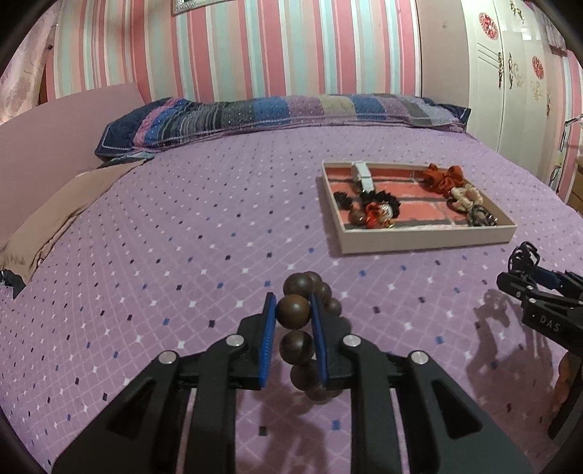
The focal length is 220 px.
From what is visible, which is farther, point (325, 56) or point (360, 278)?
point (325, 56)

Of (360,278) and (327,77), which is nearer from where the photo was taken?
(360,278)

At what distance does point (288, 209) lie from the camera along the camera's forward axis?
0.365 m

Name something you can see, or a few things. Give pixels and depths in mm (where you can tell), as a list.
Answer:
- bead bracelet (296, 316)
- striped pillow (277, 113): 930 mm

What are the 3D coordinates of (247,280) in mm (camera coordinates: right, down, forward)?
(-50, 46, 247)

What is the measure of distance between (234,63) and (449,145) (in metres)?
1.479

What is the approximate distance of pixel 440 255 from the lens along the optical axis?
25.3cm

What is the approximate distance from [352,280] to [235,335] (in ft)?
0.590

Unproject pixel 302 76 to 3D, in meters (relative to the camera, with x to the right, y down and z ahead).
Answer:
(0.083, -1.187, 1.318)

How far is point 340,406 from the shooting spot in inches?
5.21

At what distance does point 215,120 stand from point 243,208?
2.650ft

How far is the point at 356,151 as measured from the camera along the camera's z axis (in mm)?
599

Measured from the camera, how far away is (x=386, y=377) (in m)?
0.053

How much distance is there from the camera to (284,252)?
28.3 centimetres

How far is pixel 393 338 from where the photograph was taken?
173 mm

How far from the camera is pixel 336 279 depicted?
0.240 m

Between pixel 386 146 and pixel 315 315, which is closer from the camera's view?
pixel 315 315

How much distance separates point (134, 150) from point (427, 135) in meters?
1.494
